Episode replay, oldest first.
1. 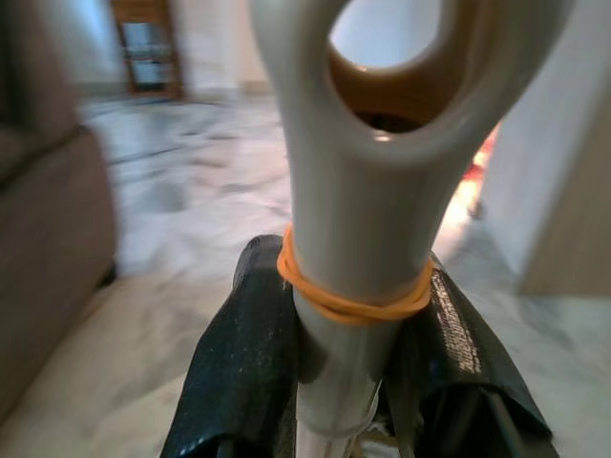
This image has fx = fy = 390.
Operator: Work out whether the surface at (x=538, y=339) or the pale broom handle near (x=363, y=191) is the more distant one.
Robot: the surface at (x=538, y=339)
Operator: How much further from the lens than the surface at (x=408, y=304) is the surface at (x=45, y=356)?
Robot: 80.0cm
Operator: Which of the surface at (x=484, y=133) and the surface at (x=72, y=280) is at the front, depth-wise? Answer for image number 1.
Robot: the surface at (x=484, y=133)
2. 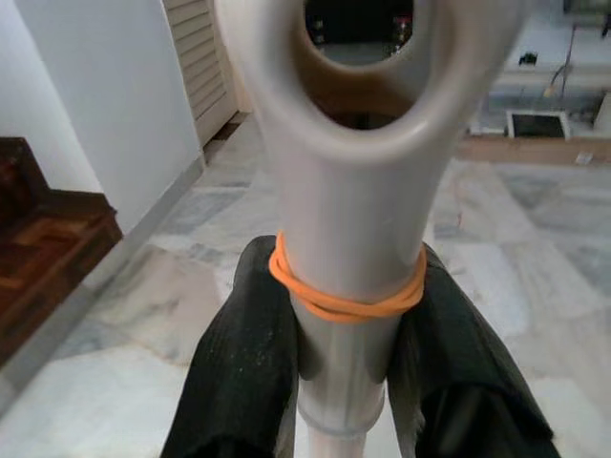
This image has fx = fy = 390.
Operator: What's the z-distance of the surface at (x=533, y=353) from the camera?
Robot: 87.6cm
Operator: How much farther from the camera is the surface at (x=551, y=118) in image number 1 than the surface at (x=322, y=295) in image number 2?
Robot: 86.7cm
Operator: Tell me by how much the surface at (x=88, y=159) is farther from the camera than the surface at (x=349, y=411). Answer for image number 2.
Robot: 92.6cm
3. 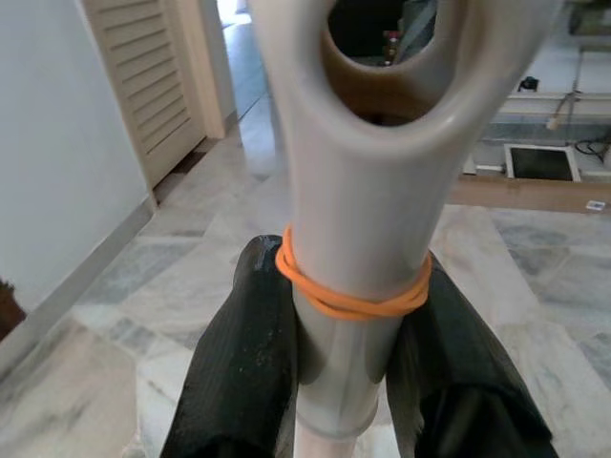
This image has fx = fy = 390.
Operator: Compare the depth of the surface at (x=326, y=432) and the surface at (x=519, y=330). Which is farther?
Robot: the surface at (x=519, y=330)
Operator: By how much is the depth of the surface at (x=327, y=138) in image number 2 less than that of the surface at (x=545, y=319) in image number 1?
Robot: 93.9cm
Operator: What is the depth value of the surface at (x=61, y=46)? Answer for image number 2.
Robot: 92.3cm
